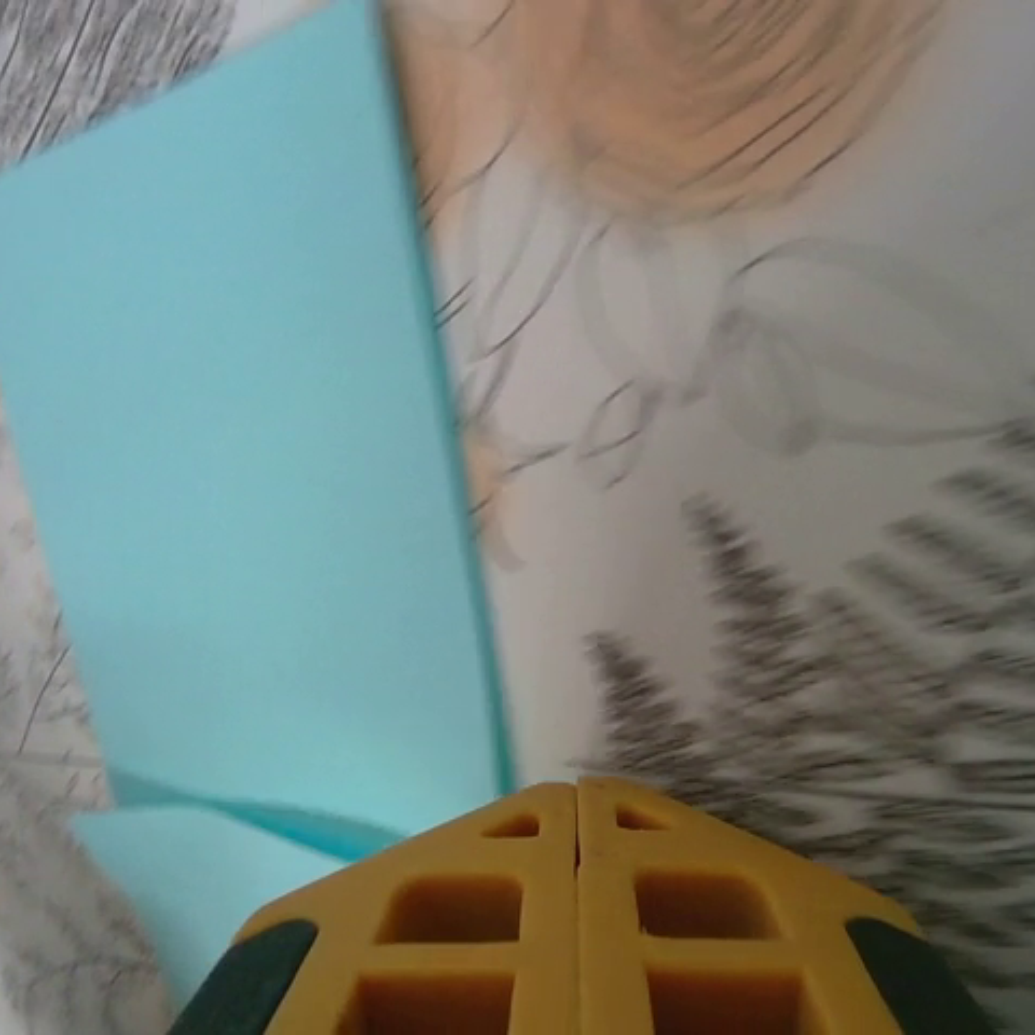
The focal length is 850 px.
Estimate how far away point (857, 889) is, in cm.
6.8
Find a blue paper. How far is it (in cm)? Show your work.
Pixel: (199, 279)
Endpoints: (161, 99), (312, 812)
Apparent span = sqrt((312 - 161)^2 + (812 - 99)^2) = 729 px
Real span ≈ 10.0 cm
Distance from the camera = focal length * real span / apparent span = 850 * 10.0 / 729 = 11.7 cm
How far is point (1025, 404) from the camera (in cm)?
6.3
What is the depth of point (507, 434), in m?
0.091
